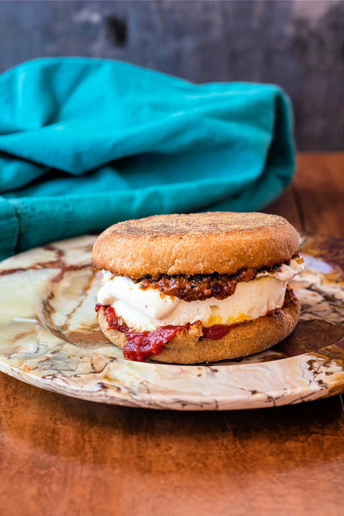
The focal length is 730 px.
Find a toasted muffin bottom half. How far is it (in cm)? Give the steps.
Position in the image: (228, 343)
Opposite edges: (113, 343), (294, 326)
Apparent size = √((294 − 113)² + (343 − 326)²) = 182 px
Physical size ≈ 8.3 cm
Depth = focal length × physical size / apparent size = 730 × 8.3 / 182 = 33.3 cm
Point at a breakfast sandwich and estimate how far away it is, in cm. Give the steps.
Position in the image: (197, 286)
Opposite edges: (98, 293), (302, 270)
Apparent size = √((302 − 98)² + (293 − 270)²) = 205 px
Physical size ≈ 9.3 cm
Depth = focal length × physical size / apparent size = 730 × 9.3 / 205 = 33.1 cm
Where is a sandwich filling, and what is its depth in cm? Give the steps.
Position in the image: (210, 299)
Opposite edges: (100, 304), (302, 270)
Apparent size = √((302 − 100)² + (304 − 270)²) = 205 px
Physical size ≈ 9.4 cm
Depth = focal length × physical size / apparent size = 730 × 9.4 / 205 = 33.5 cm
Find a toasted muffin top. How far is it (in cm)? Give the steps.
Position in the image: (194, 244)
Opposite edges: (92, 252), (296, 238)
Apparent size = √((296 − 92)² + (252 − 238)²) = 204 px
Physical size ≈ 9.2 cm
Depth = focal length × physical size / apparent size = 730 × 9.2 / 204 = 32.9 cm
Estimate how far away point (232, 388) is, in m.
0.28
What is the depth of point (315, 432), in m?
0.28
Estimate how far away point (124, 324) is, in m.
0.35
